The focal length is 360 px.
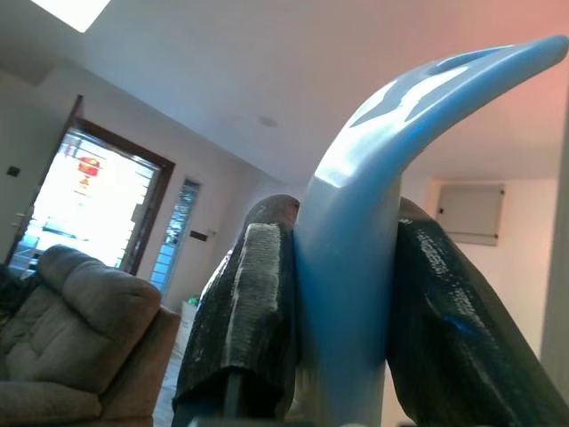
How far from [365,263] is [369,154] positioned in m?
0.019

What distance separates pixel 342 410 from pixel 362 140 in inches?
2.16

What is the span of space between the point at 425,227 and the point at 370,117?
0.024 m

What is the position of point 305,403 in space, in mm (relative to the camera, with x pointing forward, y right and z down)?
(74, 4, 41)

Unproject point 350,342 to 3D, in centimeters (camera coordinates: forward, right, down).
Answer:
(6.8, 1.2, 2.5)

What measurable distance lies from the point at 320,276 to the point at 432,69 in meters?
0.047

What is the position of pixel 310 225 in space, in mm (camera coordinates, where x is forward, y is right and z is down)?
(66, 5, 3)

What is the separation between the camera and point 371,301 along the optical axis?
0.066 metres

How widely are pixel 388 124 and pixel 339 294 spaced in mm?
32

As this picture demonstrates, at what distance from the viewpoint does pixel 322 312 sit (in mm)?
67

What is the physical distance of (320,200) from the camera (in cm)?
6.6

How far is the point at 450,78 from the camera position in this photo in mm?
65

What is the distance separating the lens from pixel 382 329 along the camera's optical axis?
6.9 centimetres

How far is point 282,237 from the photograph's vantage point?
0.066m

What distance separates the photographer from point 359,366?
0.231 ft

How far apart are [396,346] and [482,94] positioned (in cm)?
4.7

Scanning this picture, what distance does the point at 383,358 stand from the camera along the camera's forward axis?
0.238 feet

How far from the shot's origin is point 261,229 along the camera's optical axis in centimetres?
6.8
